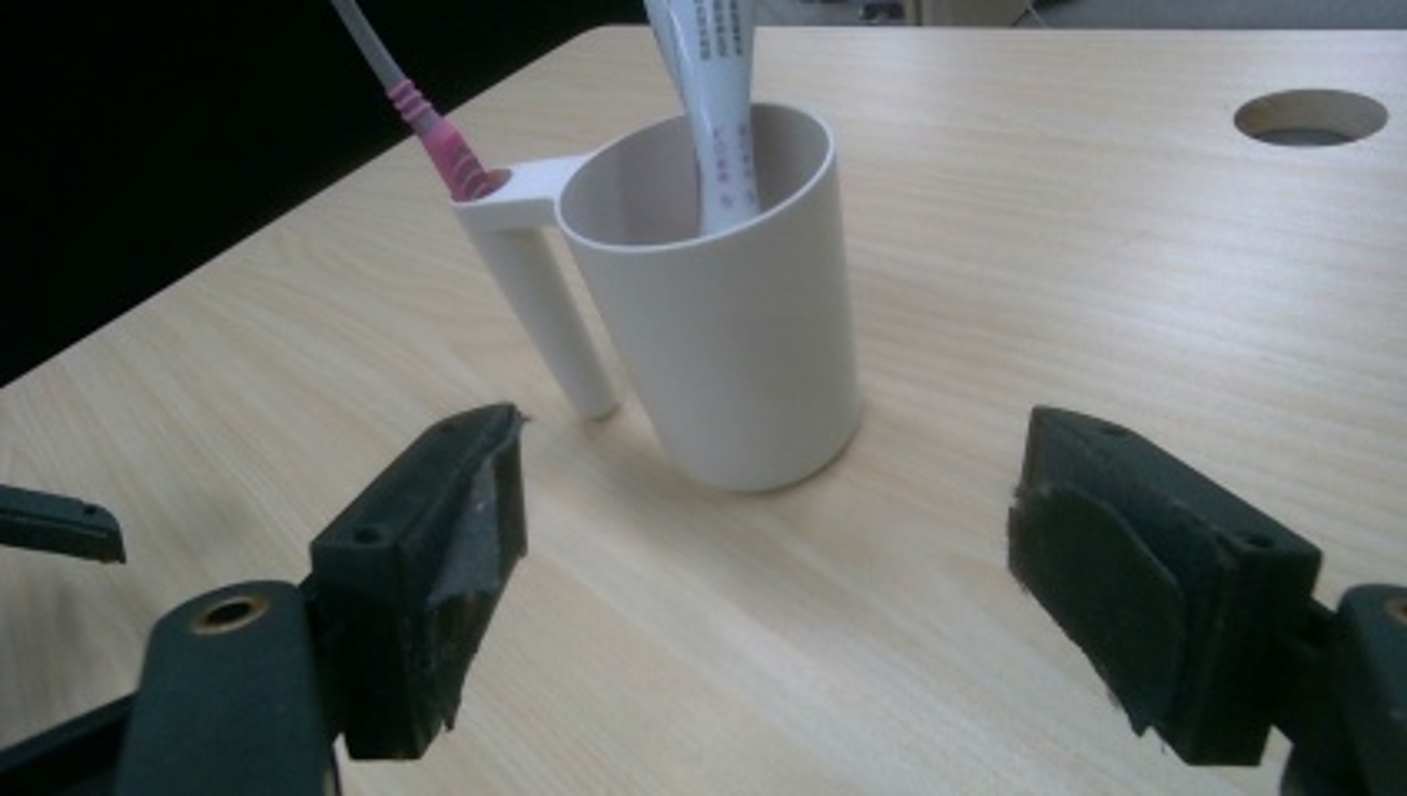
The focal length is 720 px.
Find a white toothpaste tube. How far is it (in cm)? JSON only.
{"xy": [695, 54], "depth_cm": 17.5}
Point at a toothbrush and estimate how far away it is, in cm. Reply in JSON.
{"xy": [472, 184], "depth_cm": 21.1}
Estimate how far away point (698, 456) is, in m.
0.226
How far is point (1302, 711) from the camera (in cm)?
6.2
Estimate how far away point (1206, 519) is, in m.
0.066
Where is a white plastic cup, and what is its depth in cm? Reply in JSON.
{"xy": [725, 306], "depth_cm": 17.8}
